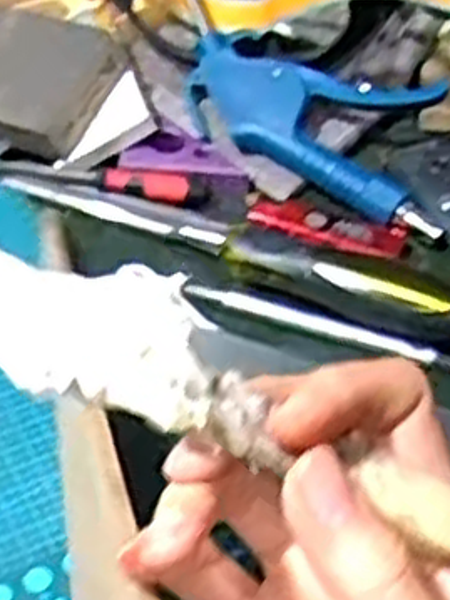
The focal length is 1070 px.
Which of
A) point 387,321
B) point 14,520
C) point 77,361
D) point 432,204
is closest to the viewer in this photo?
point 77,361

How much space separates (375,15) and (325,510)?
0.412 metres

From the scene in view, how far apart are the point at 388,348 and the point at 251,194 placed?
130 millimetres

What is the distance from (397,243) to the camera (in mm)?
552

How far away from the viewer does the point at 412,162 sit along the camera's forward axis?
0.586 m

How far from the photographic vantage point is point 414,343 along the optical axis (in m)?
0.503

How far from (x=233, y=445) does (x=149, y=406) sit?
0.021 meters

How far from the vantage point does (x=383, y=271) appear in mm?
516

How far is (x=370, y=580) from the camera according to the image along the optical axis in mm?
220

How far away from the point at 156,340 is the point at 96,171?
0.349m

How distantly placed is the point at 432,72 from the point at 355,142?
0.104 metres

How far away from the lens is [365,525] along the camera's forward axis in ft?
0.741

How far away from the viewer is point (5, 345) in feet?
0.744

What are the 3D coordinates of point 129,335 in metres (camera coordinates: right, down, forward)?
(-0.021, 0.008, 0.232)

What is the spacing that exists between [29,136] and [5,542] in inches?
9.09

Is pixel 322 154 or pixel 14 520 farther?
pixel 322 154

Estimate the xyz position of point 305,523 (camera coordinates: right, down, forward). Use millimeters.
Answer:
(17, 47, 222)

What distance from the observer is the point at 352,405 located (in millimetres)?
232

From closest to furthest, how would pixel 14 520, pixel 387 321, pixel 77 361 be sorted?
pixel 77 361
pixel 14 520
pixel 387 321

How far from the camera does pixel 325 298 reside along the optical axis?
0.513 m

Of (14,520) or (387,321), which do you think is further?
(387,321)

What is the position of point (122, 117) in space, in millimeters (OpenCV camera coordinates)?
(-53, -95, 574)

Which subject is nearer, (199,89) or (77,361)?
(77,361)
